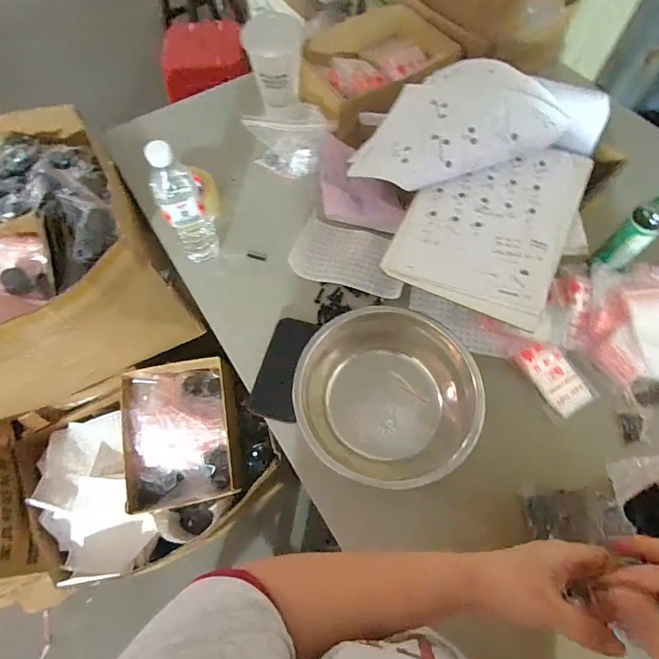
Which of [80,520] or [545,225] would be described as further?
[80,520]

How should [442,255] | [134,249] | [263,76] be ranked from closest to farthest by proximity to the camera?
[442,255] → [134,249] → [263,76]

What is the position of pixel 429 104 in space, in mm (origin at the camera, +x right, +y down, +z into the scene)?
(165, -371, 683)

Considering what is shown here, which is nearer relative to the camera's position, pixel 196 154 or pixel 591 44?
pixel 196 154

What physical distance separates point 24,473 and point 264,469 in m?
0.572

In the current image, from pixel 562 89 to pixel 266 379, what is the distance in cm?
63.4

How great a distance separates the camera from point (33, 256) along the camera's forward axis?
0.754 meters

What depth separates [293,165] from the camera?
31.57 inches

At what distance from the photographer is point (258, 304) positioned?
2.262 ft

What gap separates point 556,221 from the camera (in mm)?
624

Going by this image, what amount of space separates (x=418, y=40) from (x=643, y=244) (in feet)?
2.124

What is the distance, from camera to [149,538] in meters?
1.011

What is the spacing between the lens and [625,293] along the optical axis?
66.5cm

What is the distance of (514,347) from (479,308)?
120mm

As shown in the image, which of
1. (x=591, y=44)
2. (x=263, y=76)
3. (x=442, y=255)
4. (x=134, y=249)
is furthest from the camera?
(x=591, y=44)

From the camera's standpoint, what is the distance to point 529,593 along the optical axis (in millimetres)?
322

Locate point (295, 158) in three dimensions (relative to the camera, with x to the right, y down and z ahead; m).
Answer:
(-0.065, -0.329, 0.794)

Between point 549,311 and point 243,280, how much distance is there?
50.0 centimetres

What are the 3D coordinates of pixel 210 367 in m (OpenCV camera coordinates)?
(-0.304, 0.097, 1.056)

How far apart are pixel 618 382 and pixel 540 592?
17.01 inches

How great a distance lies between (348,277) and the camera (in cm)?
72.1

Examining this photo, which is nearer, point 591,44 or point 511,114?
point 511,114

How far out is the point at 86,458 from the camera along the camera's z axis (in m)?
1.024
